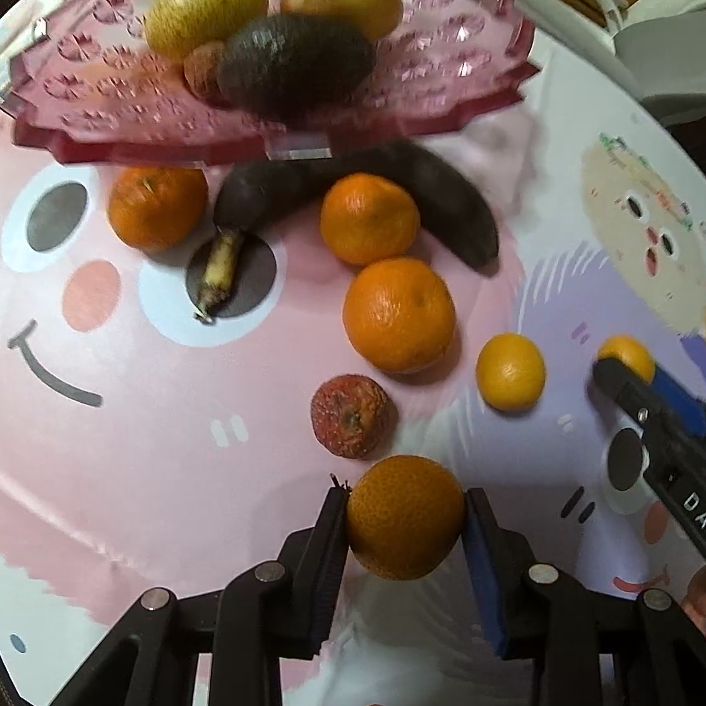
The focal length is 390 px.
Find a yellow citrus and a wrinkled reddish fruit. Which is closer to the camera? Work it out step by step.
Yellow citrus: at (511, 372), depth ≈ 16.2 cm
Wrinkled reddish fruit: at (352, 415), depth ≈ 14.1 cm
Comparison: 14.1 < 16.2
Closer: wrinkled reddish fruit
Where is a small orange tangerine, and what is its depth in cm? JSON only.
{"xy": [404, 525], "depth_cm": 10.0}
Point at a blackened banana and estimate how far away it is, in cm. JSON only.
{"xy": [453, 208], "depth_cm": 16.0}
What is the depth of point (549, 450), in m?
0.198
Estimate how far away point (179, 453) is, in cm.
14.3
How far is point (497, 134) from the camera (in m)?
0.198
